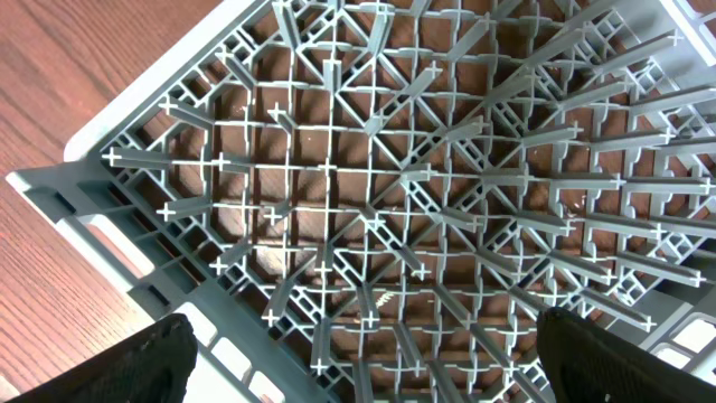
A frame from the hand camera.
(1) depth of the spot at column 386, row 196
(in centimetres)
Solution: 29 cm
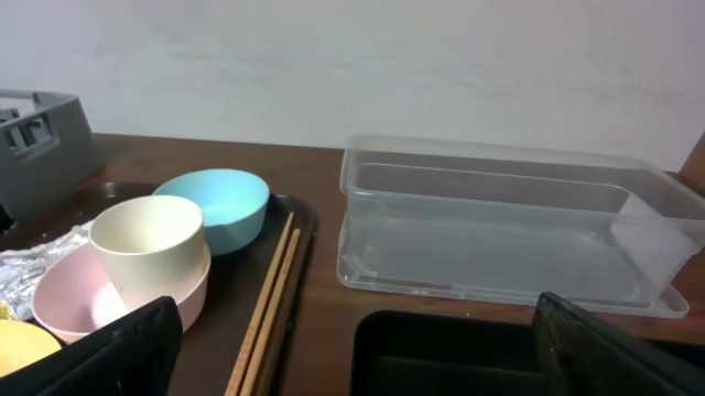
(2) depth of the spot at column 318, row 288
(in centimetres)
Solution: 33 cm
